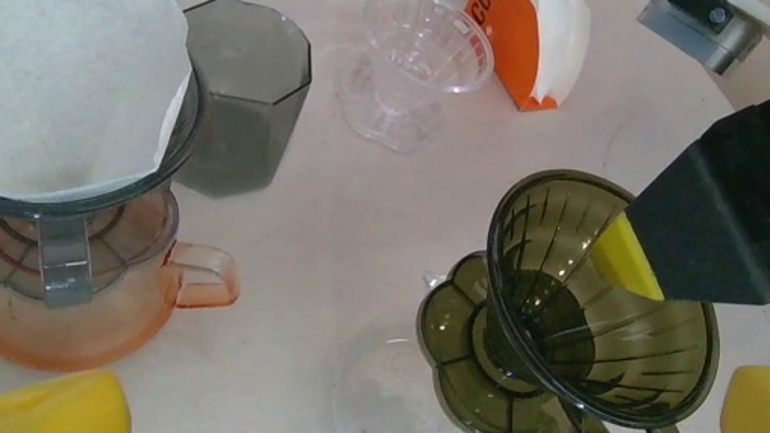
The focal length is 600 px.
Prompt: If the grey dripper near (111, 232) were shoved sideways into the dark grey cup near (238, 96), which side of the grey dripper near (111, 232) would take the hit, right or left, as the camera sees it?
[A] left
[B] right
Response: B

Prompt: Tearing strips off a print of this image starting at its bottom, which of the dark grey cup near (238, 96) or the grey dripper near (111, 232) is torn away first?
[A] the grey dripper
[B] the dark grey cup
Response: A

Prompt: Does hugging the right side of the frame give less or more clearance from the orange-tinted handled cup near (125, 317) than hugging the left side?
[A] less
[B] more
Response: B

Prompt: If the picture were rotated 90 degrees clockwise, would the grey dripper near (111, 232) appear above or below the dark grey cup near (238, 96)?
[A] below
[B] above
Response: B

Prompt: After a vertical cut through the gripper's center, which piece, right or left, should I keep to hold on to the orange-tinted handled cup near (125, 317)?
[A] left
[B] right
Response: A

